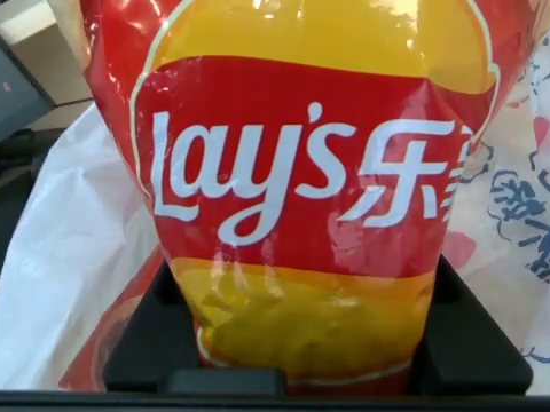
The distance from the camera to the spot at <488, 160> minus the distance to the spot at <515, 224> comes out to 38 mm.
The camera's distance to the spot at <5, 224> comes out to 481 mm.
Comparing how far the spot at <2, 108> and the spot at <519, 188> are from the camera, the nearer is the spot at <519, 188>.
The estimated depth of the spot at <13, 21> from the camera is 359 mm.
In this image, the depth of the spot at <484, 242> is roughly 224 mm.
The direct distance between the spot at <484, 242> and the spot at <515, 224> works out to 19 mm.
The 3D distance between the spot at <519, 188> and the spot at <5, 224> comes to 555 mm.
